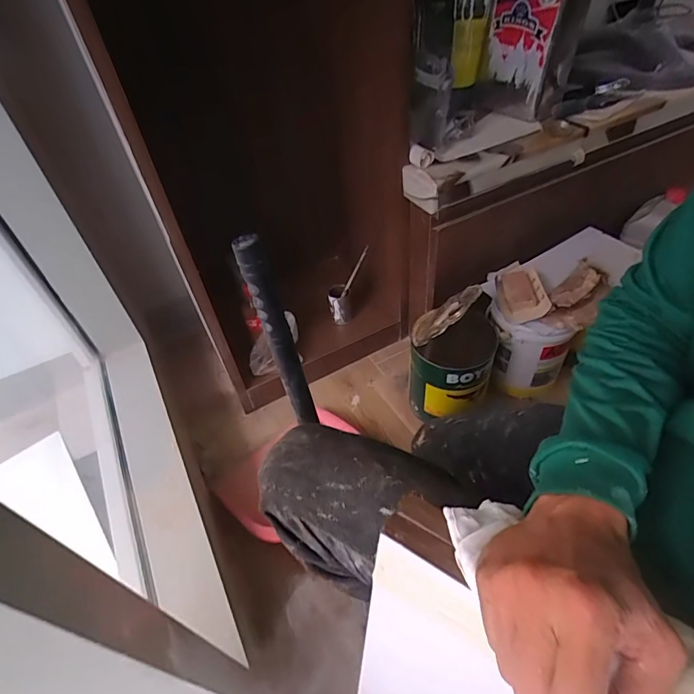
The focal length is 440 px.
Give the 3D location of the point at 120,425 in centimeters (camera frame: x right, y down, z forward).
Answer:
(-42.9, 15.0, 84.5)

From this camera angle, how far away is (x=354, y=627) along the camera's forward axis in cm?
61.1

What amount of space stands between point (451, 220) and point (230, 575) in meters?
0.751

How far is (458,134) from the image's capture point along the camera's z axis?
867 mm

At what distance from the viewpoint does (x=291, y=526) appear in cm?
45.7

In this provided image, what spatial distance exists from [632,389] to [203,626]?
0.684 meters

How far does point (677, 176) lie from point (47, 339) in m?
1.574

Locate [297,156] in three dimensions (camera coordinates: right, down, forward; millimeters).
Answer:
(-97, -372, 872)

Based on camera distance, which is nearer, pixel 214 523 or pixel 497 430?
pixel 497 430

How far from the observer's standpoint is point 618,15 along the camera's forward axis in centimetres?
123.9

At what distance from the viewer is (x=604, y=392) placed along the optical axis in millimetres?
338

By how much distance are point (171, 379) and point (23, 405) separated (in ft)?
1.422

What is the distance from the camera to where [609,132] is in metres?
0.921

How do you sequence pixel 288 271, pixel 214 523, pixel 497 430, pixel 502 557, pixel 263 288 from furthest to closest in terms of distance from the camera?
pixel 288 271 > pixel 214 523 > pixel 497 430 > pixel 263 288 > pixel 502 557

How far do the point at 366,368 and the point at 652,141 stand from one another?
0.831 m

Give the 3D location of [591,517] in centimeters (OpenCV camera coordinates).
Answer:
(14.9, 10.4, 26.9)

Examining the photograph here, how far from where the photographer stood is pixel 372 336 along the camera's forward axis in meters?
1.079

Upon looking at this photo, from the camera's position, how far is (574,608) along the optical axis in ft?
0.662

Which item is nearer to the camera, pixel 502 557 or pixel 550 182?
pixel 502 557

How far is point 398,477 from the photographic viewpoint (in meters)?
0.431

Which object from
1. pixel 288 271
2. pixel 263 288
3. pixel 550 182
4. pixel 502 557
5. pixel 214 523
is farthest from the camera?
pixel 288 271

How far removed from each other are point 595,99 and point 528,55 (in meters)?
0.186

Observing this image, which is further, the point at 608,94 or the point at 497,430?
the point at 608,94
